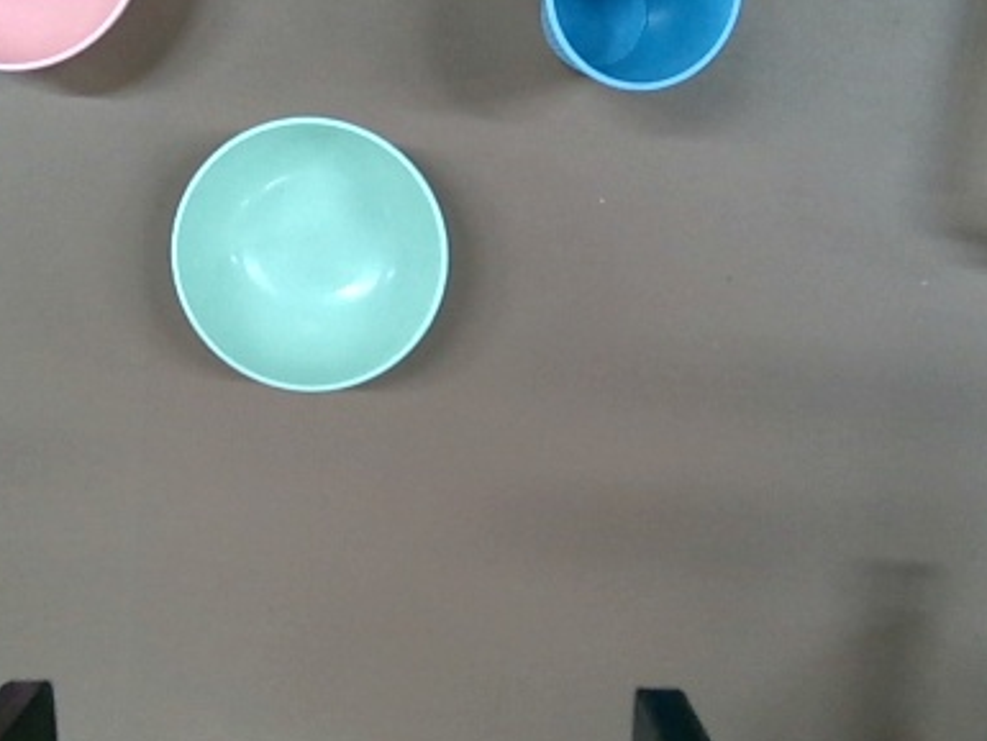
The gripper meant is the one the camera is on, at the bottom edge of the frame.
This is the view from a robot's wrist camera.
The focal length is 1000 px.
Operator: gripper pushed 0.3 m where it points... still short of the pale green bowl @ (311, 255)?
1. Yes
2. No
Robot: 1. Yes
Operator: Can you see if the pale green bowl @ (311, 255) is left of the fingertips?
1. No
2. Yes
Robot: 2. Yes
